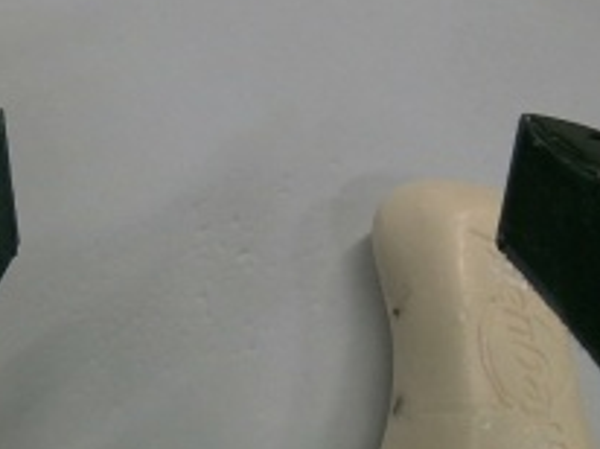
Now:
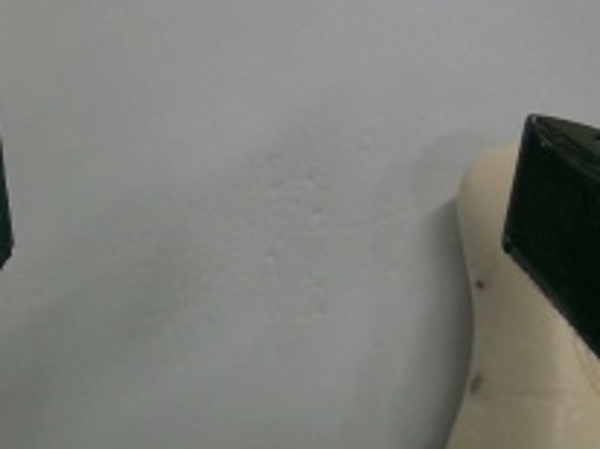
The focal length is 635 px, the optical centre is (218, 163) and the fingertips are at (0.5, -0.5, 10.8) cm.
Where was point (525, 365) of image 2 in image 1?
[441, 384]
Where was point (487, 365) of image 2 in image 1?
[407, 387]
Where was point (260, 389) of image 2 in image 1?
[196, 428]
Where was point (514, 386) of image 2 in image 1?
[431, 404]
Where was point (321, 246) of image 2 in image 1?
[249, 285]
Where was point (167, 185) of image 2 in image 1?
[98, 231]
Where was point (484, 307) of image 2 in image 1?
[402, 333]
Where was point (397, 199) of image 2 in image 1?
[317, 238]
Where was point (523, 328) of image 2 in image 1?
[437, 349]
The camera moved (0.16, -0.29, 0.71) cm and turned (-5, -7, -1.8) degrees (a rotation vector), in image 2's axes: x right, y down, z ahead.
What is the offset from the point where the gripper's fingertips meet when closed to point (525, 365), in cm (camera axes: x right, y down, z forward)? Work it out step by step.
In image 1: (441, 384)
Lens distortion: small
Corrected for the turn = (441, 384) rotated by (5, 7, 1.8) degrees = (518, 341)
Parallax in y = 341 - 365 = -24 px
Pixels from centre = 341 - 163 = 178 px
Depth = (focal length · move down - pixels from centre · move ahead) / parallax = (635 · (-0.29) - 178 · 0.71) / (-24) = (-184.15 - 126.38) / (-24) = -310.53 / (-24) = 12.9 cm
Right of the camera = (x - centre x) · depth / focal length = (525 - 218) · 12.9 / 635 = 6.2 cm
Down from the camera = (y - centre y) · depth / focal length = (365 - 163) · 12.9 / 635 = 4.1 cm
Offset = (right, down, depth) - fingertips = (6.2, 4.1, 12.9) - (0.5, -0.5, 10.8) = (5.7, 4.6, 2.1) cm
If I closed now, would that point be between the fingertips? no
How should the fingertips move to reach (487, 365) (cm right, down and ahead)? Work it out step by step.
In image 1: (407, 387)
Lens distortion: small
Corrected for the turn = (407, 387) rotated by (5, 7, 1.8) degrees = (482, 342)
Parallax in y = 342 - 365 = -23 px
Pixels from centre = 342 - 163 = 179 px
Depth = (focal length · move down - pixels from centre · move ahead) / parallax = (635 · (-0.29) - 179 · 0.71) / (-23) = (-184.15 - 127.09) / (-23) = -311.24 / (-23) = 13.5 cm
Right of the camera = (x - centre x) · depth / focal length = (487 - 218) · 13.5 / 635 = 5.7 cm
Down from the camera = (y - centre y) · depth / focal length = (365 - 163) · 13.5 / 635 = 4.3 cm
Offset = (right, down, depth) - fingertips = (5.7, 4.3, 13.5) - (0.5, -0.5, 10.8) = (5.2, 4.8, 2.7) cm
If I closed now, would that point be between the fingertips? no
